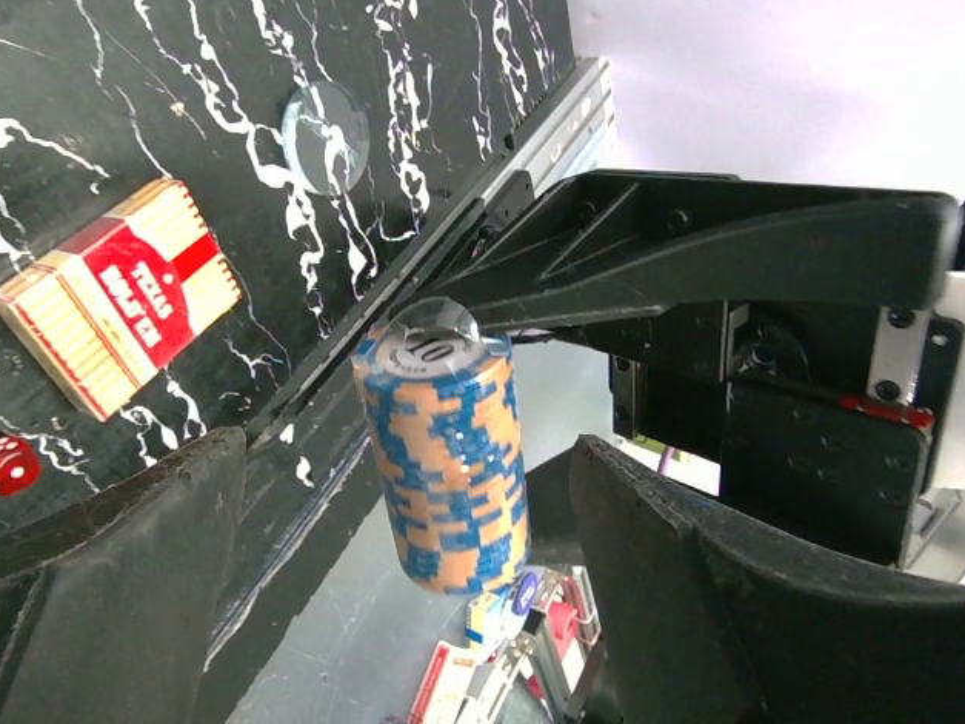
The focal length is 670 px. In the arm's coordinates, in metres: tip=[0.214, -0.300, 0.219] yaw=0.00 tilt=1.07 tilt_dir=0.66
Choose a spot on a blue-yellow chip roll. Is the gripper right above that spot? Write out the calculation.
Blue-yellow chip roll: pixel (433, 378)
Spot straight below the gripper: (5, 320)
Error right in the image ≈ 0.011 m
Error up in the image ≈ 0.011 m, ignoring height (the point only appears below the landing spot because of the viewpoint)
Image right, in the arm's axes = (cos(yaw), sin(yaw)) = (cos(0.00), sin(0.00)) = (1.000, 0.000)
Image up, in the arm's axes = (-sin(yaw), cos(yaw)) = (0.000, 1.000)
Move = error right × image right + error up × image up = 0.011 × (1.000, 0.000) + 0.011 × (0.000, 1.000) = (0.011, 0.011) m
Goal = tip + move = (0.214, -0.300) + (0.011, 0.011) = (0.225, -0.289) m
Distance to move = √(0.011² + 0.011²) = 0.016 m
Lined up (within 0.02 m)? 0.016 < 0.02, so yes
